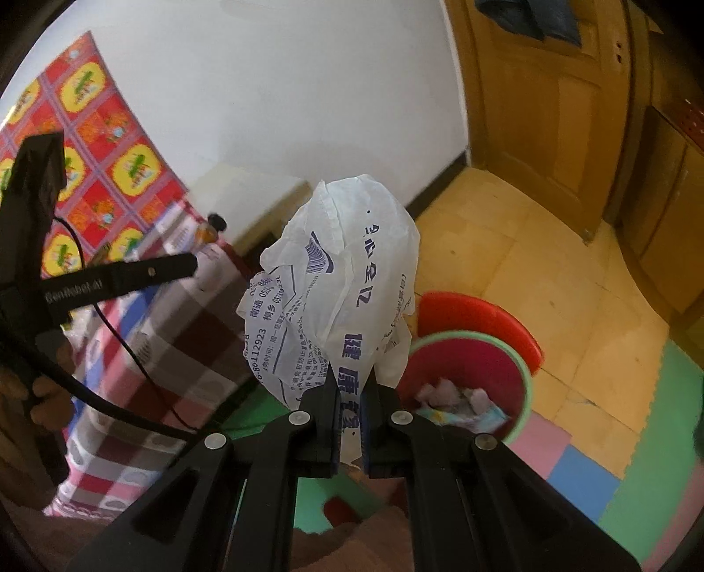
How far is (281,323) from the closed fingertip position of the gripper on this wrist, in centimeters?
4.8

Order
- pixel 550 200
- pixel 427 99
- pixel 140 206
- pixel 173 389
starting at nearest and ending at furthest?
pixel 173 389 < pixel 140 206 < pixel 427 99 < pixel 550 200

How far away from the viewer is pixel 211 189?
471 mm

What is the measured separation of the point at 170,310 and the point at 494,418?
512mm

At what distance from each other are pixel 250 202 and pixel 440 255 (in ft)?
3.106

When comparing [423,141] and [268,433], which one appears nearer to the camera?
[268,433]

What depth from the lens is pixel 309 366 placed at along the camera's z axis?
133 millimetres

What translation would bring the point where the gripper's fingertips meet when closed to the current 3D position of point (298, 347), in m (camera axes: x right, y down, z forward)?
(-0.029, -0.010, 0.007)

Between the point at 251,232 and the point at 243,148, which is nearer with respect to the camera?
the point at 251,232

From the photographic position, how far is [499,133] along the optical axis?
1.090 meters

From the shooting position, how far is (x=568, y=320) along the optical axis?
0.794 m

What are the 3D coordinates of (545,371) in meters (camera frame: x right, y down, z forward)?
(0.665, 0.264, 0.739)

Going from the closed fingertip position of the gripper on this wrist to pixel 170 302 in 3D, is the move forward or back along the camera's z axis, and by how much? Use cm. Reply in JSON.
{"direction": "forward", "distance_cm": 16.8}

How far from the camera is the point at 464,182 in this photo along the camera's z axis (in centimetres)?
136.5

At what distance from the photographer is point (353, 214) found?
0.417ft

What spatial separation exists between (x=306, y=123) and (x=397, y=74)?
48.0cm

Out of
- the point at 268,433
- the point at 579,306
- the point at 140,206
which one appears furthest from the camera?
the point at 579,306

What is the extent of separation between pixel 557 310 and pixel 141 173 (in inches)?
54.41

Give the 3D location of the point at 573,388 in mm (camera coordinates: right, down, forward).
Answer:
(763, 323, 662)

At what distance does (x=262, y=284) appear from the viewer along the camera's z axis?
172 mm

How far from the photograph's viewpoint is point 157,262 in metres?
0.142

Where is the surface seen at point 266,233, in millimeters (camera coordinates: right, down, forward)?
(-118, -84, 351)

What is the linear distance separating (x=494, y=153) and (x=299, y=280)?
62.41 inches

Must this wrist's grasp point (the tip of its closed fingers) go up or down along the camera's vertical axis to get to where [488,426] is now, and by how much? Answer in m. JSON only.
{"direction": "down", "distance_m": 0.184}

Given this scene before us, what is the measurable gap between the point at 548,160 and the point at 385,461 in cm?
139.8

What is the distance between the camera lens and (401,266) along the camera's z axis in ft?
0.350

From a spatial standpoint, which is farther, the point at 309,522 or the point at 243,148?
the point at 309,522
